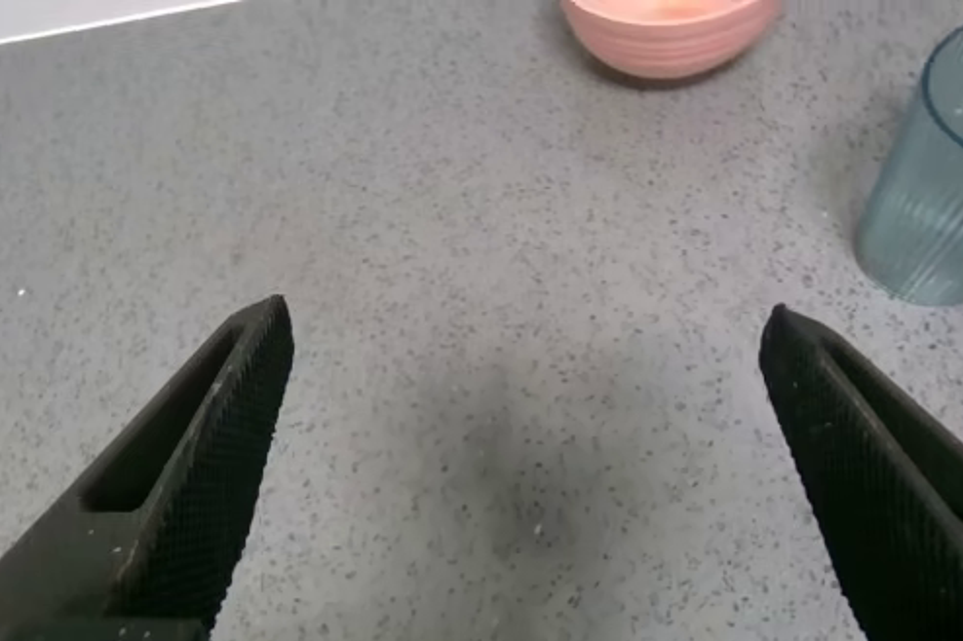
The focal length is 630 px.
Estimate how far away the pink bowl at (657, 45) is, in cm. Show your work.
True span: about 10.0 cm
Opposite edges: (579, 39), (755, 39)
Span in pixels = 755 - 579 = 176 px
Distance from the camera = focal length * true span / span in pixels = 630 * 10.0 / 176 = 35.8 cm
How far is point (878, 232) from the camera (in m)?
0.301
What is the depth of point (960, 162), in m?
0.231
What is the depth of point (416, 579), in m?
0.312
